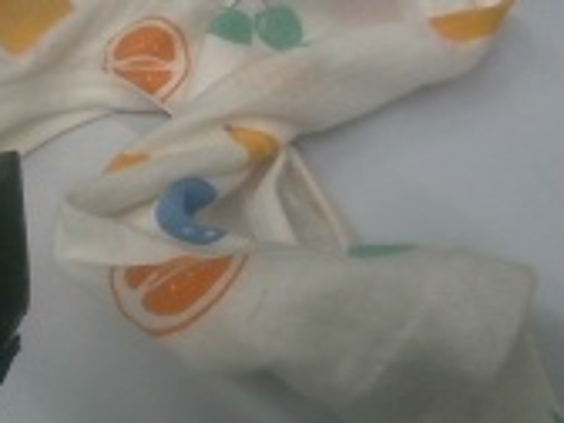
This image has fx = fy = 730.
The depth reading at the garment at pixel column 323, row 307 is 14.7 cm.
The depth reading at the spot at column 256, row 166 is 19.9 cm.
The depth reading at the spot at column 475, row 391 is 14.3 cm.
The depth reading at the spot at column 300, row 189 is 20.1 cm.
